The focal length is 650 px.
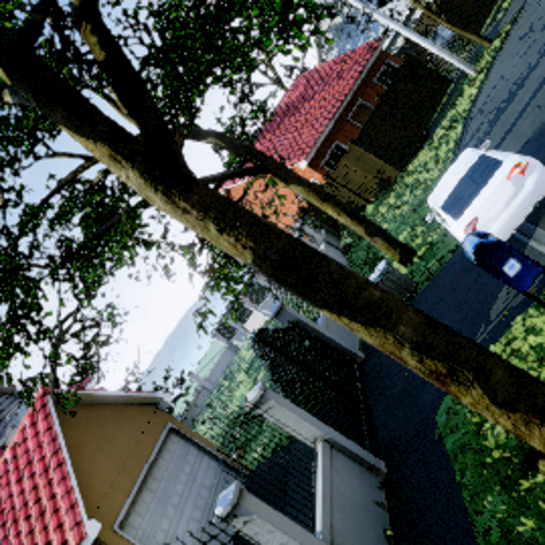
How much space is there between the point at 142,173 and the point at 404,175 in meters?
24.3

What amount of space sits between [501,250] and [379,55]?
34.0m

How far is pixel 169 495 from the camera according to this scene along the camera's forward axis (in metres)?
14.5

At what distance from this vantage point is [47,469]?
1295 cm

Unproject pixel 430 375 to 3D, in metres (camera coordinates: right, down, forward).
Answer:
(1.52, 1.09, 7.04)

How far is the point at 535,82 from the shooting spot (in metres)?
19.8

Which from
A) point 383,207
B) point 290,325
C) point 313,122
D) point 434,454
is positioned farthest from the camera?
point 313,122

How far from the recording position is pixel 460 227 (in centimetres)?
1285

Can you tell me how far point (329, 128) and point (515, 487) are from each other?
30964 mm

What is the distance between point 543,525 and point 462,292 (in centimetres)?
719

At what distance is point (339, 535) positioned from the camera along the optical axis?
333 inches

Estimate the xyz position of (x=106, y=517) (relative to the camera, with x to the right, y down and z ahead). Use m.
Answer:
(-3.35, 4.98, 12.30)

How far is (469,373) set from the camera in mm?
6978

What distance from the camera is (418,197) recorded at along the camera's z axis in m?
23.5

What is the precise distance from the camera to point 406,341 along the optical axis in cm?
691

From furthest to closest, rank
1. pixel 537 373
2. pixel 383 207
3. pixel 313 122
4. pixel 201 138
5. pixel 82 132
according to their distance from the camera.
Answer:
pixel 313 122 → pixel 383 207 → pixel 201 138 → pixel 537 373 → pixel 82 132

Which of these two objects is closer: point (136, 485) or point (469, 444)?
point (469, 444)

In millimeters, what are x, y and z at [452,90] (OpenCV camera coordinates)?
(7402, -7779, 32554)

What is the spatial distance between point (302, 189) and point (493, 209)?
7.13m

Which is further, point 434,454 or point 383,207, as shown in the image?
point 383,207

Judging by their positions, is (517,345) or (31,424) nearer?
(517,345)

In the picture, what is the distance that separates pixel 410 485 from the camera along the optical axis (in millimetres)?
9873

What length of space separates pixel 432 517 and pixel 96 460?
7821 millimetres
